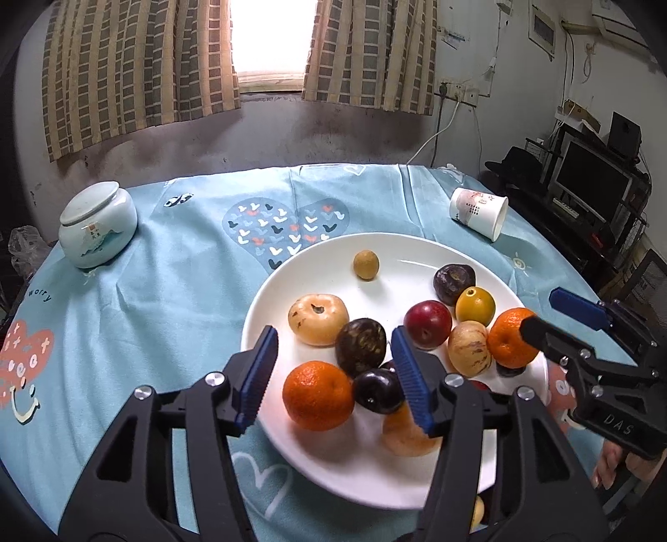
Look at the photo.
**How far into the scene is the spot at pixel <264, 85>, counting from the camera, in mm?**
About 690 millimeters.

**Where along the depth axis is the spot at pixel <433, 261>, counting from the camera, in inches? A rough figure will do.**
About 10 inches.

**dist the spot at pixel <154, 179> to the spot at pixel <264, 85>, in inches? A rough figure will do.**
About 22 inches.

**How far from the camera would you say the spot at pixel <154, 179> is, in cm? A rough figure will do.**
About 78 centimeters.

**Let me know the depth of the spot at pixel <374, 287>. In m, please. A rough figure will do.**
About 0.25 meters.

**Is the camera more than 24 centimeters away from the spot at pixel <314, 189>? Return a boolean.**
True

